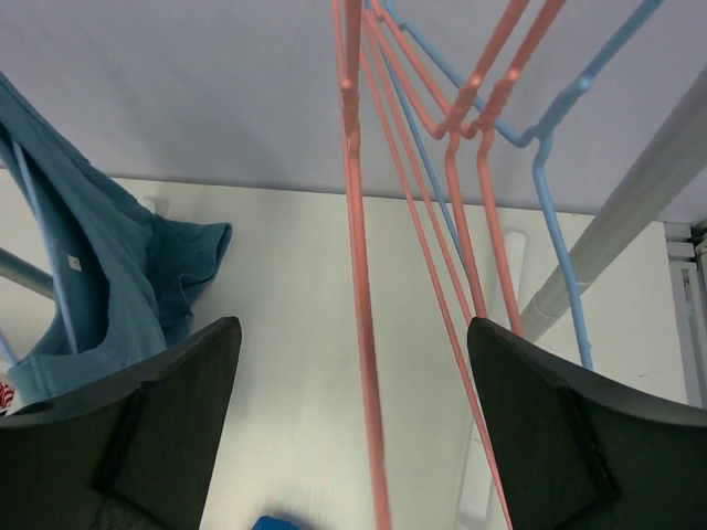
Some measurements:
Is the fabric at 122,265 less than 50 centimetres from where the fingers end?
A: Yes B: No
A

